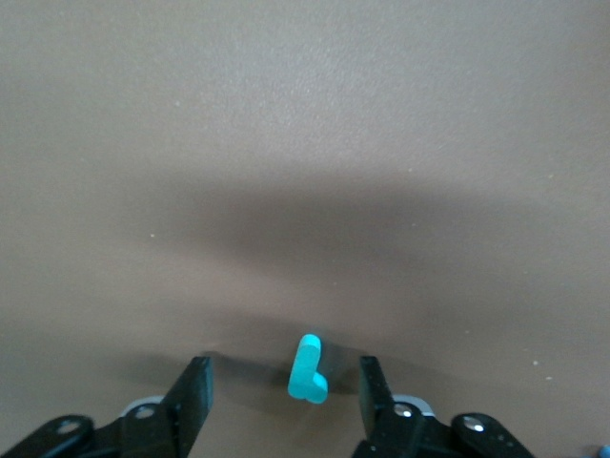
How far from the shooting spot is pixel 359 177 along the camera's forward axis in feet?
0.45

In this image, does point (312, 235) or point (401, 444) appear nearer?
point (401, 444)

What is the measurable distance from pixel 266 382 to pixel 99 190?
0.337ft

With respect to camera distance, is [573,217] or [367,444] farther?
[573,217]

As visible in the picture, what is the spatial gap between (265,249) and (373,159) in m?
0.05

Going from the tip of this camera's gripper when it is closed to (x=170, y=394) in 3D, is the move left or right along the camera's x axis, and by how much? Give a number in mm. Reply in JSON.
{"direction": "left", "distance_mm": 36}

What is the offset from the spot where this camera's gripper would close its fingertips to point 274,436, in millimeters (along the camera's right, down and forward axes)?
(-5, 28, -2)

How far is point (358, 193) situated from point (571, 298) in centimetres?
9.3

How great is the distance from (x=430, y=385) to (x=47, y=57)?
194 millimetres

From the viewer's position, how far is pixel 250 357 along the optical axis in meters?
0.15

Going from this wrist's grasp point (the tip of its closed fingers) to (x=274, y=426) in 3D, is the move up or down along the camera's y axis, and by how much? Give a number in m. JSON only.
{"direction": "down", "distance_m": 0.022}

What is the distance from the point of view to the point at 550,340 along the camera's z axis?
0.15 meters

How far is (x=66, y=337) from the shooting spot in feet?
0.51

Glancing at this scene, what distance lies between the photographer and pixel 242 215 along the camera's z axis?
141 mm

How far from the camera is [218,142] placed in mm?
136

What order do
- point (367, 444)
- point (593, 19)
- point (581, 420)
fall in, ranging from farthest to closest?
point (581, 420) → point (593, 19) → point (367, 444)

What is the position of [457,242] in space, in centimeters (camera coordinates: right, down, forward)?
(5.7, 0.4, 14.0)

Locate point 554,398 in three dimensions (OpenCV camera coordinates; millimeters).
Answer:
(103, 69, 153)

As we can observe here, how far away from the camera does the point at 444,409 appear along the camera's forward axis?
15.6 centimetres

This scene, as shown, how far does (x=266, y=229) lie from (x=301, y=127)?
40 millimetres

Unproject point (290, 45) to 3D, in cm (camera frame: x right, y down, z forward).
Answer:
(-0.6, -6.5, 12.7)

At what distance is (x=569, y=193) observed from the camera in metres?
0.13

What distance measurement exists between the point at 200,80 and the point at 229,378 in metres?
0.12

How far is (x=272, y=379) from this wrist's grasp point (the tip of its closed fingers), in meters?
0.009

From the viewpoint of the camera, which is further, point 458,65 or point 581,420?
point 581,420

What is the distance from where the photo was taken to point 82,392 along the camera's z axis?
0.532 ft

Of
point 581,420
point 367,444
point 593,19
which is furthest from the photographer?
point 581,420
